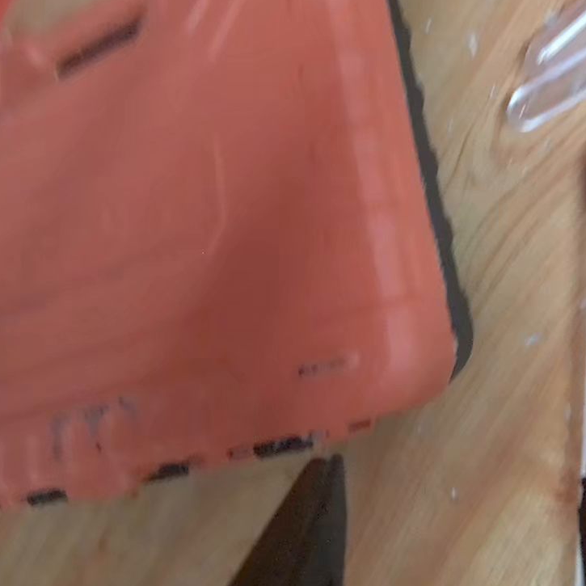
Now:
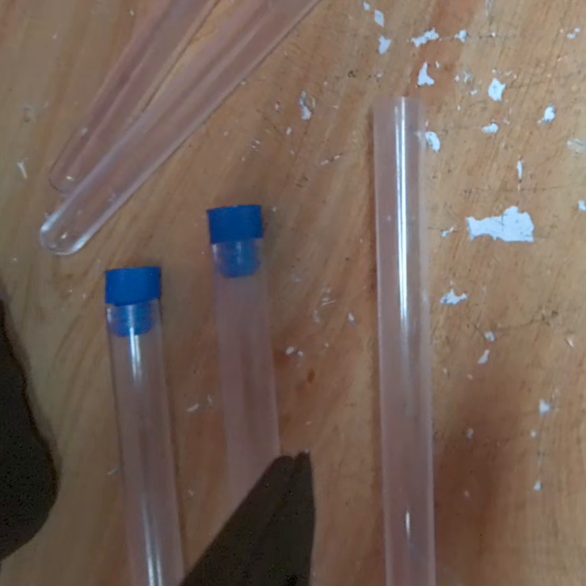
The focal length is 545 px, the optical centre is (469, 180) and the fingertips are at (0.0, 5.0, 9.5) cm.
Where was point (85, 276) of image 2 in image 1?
[529, 153]
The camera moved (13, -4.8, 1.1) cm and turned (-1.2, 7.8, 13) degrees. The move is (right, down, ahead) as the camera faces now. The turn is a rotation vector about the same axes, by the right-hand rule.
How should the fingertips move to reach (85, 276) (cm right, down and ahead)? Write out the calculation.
Match in image 1: (529, 153)
Lens distortion: small
Without the rotation = (529, 153) rotated by (1.2, -7.8, -13) degrees = (446, 137)
Parallax in x = 446 - 85 = 361 px
Pixels from centre = 446 - 469 = -23 px
Depth = (focal length * move right - pixels from centre * move ahead) / parallax = (545 * 13 - (-23) * 1.1) / 361 = (7085 - (-25.3)) / 361 = 7110.3 / 361 = 19.7 cm
Right of the camera: about -14.0 cm
Down from the camera: about 3.3 cm
From the fingertips = (right, down, depth) - fingertips = (-14.0, 3.3, 19.7) - (0.0, 5.0, 9.5) = (-14.0, -1.7, 10.2) cm
Would closing now pinch that exact spot? no
